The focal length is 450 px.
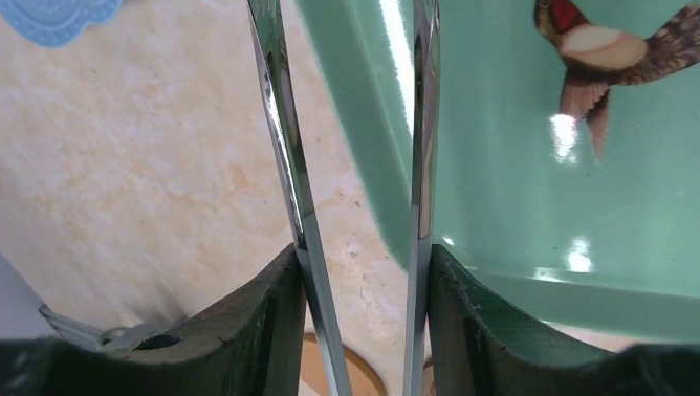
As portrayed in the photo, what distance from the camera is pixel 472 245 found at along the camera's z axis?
217 millimetres

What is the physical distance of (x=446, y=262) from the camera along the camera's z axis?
0.123 m

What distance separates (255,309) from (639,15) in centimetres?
13.5

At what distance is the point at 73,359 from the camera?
0.039 m

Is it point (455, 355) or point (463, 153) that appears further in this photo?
point (463, 153)

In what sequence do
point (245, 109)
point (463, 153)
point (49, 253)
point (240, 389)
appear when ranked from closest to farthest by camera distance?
point (240, 389)
point (463, 153)
point (245, 109)
point (49, 253)

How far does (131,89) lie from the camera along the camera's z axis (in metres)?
0.302

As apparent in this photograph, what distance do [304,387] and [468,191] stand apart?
0.989 feet

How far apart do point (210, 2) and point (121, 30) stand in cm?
8.3

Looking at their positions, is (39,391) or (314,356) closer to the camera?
(39,391)

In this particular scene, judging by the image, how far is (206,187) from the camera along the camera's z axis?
0.321 meters

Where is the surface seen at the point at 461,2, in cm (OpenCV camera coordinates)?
(3.9, -6.8, 15.4)

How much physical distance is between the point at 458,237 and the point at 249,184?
0.458ft

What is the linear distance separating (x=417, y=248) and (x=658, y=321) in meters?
0.116

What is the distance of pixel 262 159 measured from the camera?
0.889 feet

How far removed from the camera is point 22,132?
435 millimetres

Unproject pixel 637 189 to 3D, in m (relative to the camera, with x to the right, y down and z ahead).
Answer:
(0.105, -0.003, 0.158)

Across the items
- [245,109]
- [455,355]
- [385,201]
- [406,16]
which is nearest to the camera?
[455,355]

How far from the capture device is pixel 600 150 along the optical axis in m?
0.157

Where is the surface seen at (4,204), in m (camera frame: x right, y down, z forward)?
(-0.434, 0.008, 0.598)

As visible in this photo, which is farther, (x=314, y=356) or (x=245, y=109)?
(x=314, y=356)

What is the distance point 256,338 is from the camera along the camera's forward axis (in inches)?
3.26

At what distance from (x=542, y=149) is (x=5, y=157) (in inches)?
21.49
